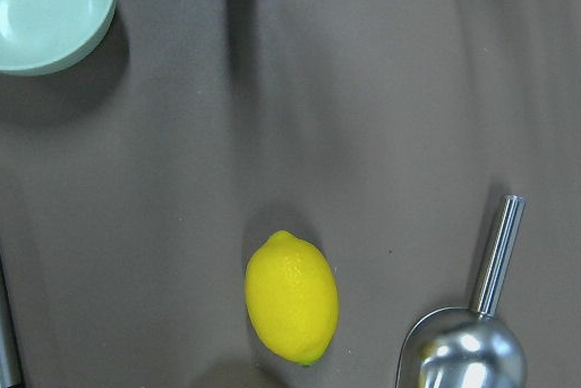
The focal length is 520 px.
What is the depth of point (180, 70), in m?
0.42
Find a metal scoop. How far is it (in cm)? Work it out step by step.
Pixel: (460, 377)
Edge pixels: (411, 330), (517, 341)
Apparent size = √((517 − 411)² + (341 − 330)²) = 107 px
Actual size ≈ 7.8 cm
Distance from the camera = focal length × actual size ÷ apparent size = 520 × 7.8 ÷ 107 = 37.9 cm
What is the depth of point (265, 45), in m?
0.43
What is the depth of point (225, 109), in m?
0.42
